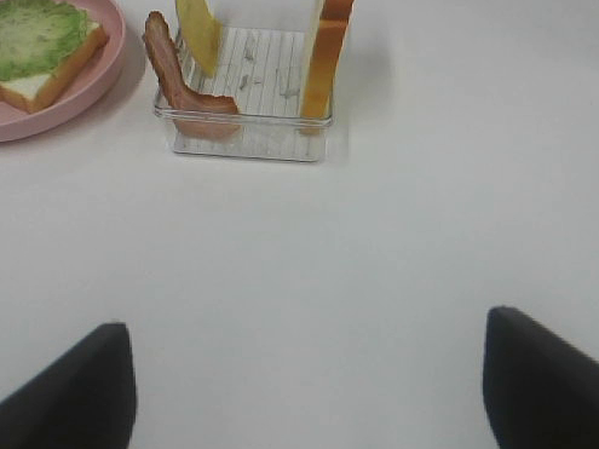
Q: Suppose the brown bacon strip at (x=161, y=49) is rotated so it points at the pale top bread slice at (x=29, y=93). Does it then point right or left in the camera's view?
A: left
Q: Pushing it toward the image centre, which direction does the pale top bread slice at (x=29, y=93) go: right or left?
A: right
Q: Seen from the wrist camera, if the brown bacon strip at (x=161, y=49) were carried over to a box held by the gripper, which way would the brown bacon strip at (x=161, y=49) move, left or right?
A: right
